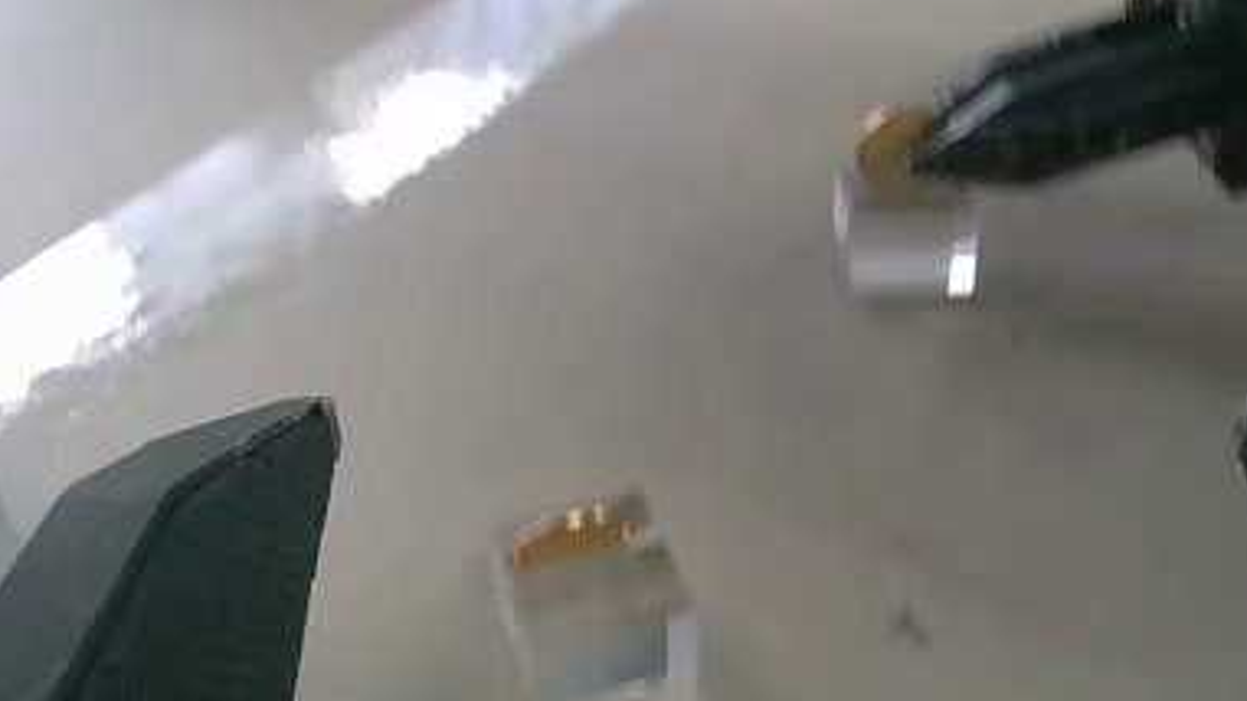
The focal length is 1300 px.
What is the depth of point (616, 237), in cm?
33.0
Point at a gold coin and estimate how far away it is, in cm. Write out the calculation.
Position in the image: (891, 132)
Edge pixels: (871, 183), (905, 105)
Span in pixels = √((905 - 871)² + (183 - 105)²) = 85 px
Actual span ≈ 2.0 cm
Depth = focal length × actual span / span in pixels = 1300 × 2.0 / 85 = 30.6 cm
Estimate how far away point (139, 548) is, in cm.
6.9
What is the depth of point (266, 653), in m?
0.084
